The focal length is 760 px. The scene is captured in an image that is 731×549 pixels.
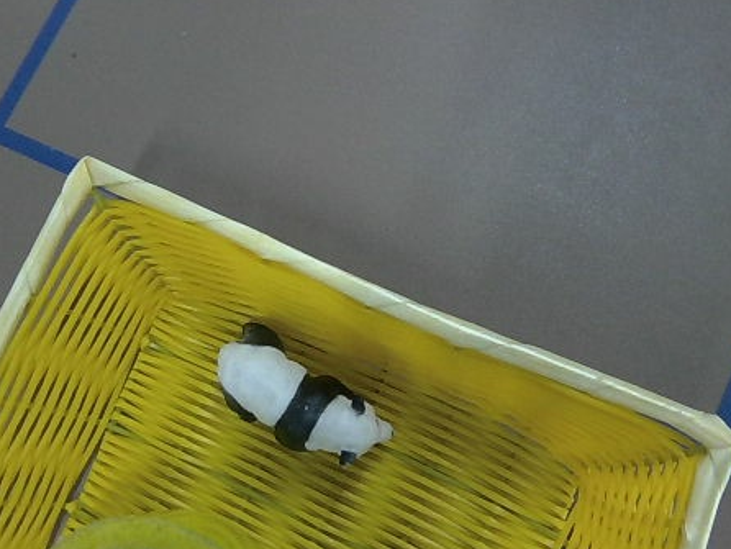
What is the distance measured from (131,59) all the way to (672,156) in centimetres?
28.8

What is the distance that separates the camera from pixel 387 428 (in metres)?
0.33

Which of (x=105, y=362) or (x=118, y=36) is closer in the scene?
(x=105, y=362)

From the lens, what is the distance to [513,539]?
1.096 feet

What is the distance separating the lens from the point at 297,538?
34.2 centimetres

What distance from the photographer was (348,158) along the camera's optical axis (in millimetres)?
394

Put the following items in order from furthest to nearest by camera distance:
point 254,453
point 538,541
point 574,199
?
point 574,199 > point 254,453 > point 538,541

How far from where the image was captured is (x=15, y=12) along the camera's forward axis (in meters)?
0.43

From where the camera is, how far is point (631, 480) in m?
0.31

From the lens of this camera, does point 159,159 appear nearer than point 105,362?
No

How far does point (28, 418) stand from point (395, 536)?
174 millimetres

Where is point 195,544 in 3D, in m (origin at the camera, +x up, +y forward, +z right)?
(-0.109, 0.299, -0.068)

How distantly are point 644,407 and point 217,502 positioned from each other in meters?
0.20

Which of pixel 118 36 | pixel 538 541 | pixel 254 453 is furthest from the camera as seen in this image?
pixel 118 36

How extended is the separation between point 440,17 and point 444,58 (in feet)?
0.08

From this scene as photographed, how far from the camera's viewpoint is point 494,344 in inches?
11.48

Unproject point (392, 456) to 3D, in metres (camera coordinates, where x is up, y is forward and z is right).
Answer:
(-0.085, 0.349, 0.013)

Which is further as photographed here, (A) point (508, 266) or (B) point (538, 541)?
(A) point (508, 266)

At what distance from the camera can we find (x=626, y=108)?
387mm

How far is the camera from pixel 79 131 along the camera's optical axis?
410 mm

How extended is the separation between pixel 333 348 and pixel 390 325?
56 millimetres

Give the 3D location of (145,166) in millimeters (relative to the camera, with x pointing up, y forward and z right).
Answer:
(57, 402, -117)

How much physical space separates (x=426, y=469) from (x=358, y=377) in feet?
0.18
